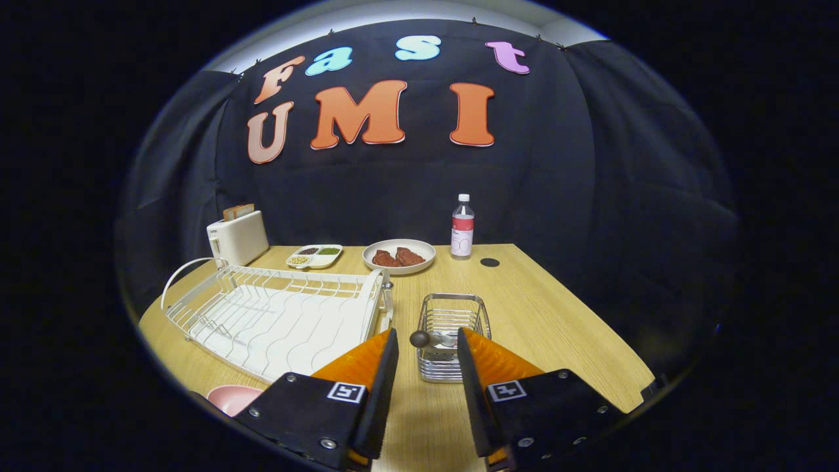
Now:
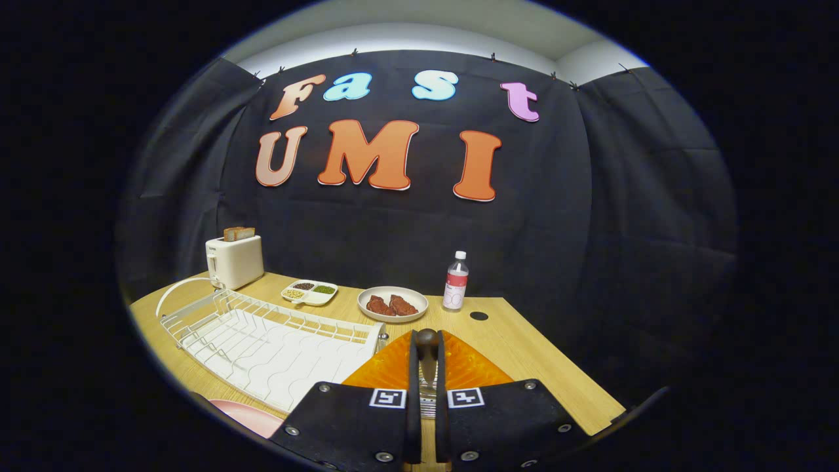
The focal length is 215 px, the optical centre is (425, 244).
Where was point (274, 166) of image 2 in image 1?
[265, 143]
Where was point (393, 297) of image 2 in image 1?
[399, 250]
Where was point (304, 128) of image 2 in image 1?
[290, 103]
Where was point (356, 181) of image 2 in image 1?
[350, 140]
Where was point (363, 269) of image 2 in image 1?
[367, 227]
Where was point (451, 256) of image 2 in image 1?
[455, 201]
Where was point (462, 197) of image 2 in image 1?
[460, 144]
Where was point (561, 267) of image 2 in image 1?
[570, 214]
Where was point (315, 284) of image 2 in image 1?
[320, 248]
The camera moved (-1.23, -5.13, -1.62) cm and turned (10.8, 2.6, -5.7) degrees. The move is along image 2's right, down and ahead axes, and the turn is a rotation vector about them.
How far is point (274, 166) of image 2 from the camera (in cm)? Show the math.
Same point in image 1: (265, 143)
Lens distortion: too large to triangulate
Depth by eye ≈ 64.4 cm
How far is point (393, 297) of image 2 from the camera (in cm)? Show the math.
Same point in image 1: (399, 250)
Lens distortion: too large to triangulate
Depth by eye ≈ 57.2 cm
